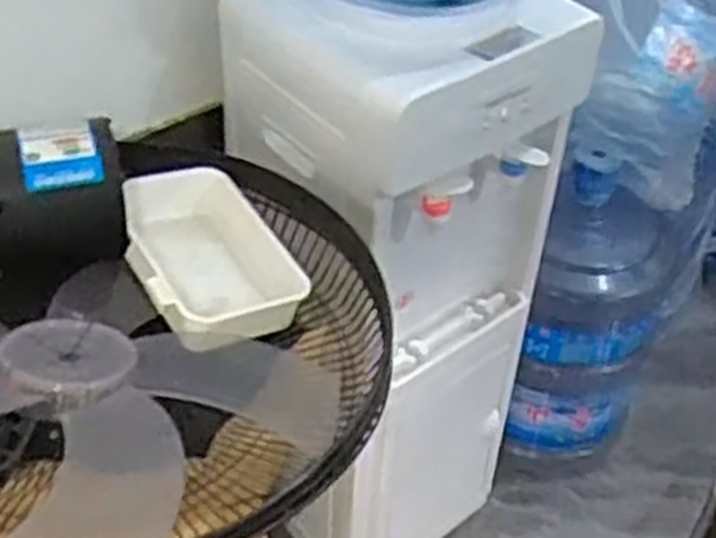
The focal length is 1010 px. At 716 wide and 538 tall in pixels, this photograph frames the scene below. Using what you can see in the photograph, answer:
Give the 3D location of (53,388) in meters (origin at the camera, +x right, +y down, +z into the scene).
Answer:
(-0.194, 0.076, 0.657)

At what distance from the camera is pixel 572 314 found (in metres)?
1.211

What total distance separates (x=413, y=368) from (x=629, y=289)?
1.089 feet

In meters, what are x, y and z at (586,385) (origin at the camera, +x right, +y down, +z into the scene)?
(0.299, 0.152, 1.309)

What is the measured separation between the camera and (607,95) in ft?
3.666

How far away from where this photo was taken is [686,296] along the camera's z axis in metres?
1.580

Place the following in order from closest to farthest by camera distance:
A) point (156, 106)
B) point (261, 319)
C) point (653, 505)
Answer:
point (261, 319) → point (156, 106) → point (653, 505)

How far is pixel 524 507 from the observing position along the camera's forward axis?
140.1 centimetres

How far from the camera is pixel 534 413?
136.8 centimetres

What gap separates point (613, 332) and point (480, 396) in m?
0.182

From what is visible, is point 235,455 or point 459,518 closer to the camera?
point 235,455

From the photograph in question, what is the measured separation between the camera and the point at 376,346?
0.770 m

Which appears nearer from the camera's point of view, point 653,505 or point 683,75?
point 683,75

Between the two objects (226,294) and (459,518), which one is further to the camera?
(459,518)

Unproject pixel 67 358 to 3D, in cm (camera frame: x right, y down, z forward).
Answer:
(-19.6, 6.0, 69.6)

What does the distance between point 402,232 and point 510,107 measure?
19.4 cm

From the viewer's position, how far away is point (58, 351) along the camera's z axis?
69.8 cm

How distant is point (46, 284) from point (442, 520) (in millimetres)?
715

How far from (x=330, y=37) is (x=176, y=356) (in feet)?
0.973

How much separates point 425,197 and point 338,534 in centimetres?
56.0

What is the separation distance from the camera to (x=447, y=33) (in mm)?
824

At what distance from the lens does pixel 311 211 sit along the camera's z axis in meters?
0.858

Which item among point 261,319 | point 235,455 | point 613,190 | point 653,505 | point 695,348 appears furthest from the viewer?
point 695,348
